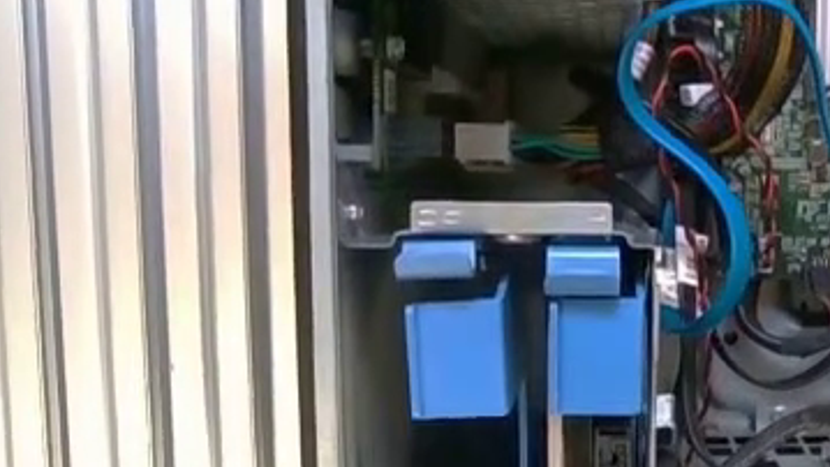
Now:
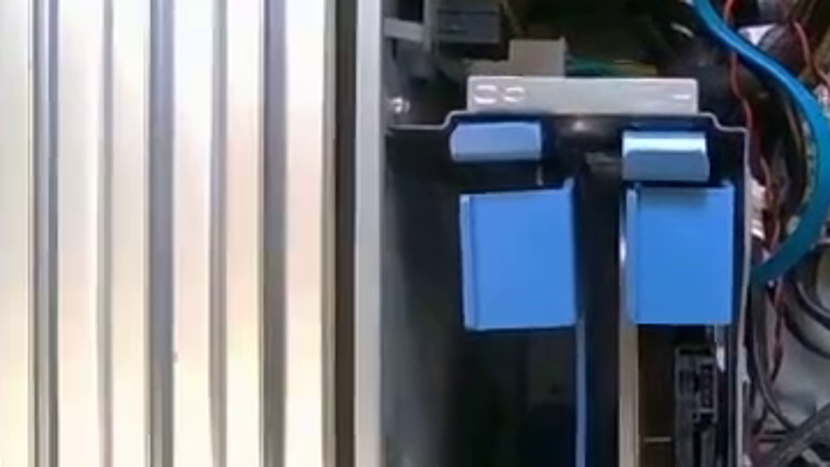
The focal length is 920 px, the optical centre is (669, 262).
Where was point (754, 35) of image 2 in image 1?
[694, 93]
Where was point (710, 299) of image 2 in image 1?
[622, 395]
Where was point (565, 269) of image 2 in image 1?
[497, 367]
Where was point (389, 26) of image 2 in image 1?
[340, 151]
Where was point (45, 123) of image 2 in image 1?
[40, 157]
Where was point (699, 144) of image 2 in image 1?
[614, 257]
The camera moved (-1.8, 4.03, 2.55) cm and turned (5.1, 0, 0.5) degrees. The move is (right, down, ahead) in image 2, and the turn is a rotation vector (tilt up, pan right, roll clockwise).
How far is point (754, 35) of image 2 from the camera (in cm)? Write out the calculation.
In image 1: (694, 93)
Lens distortion: small
Without the rotation = (694, 93) rotated by (-5.1, 0, -0.5) degrees = (693, 176)
Parallax in y = 176 - 35 = 141 px
Pixels from centre = 176 - 262 = -86 px
Depth = (focal length * move down - pixels from centre * move ahead) / parallax = (920 * 4.03 - (-86) * 2.55) / 141 = (3707.6 - (-219.3)) / 141 = 3926.9 / 141 = 27.9 cm
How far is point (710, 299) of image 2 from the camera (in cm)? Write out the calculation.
In image 1: (622, 395)
Lens distortion: small
Without the rotation = (622, 395) rotated by (-5.1, 0, -0.5) degrees = (623, 480)
Parallax in y = 480 - 299 = 181 px
Pixels from centre = 480 - 262 = 218 px
Depth = (focal length * move down - pixels from centre * move ahead) / parallax = (920 * 4.03 - 218 * 2.55) / 181 = (3707.6 - 555.9) / 181 = 3151.7 / 181 = 17.4 cm
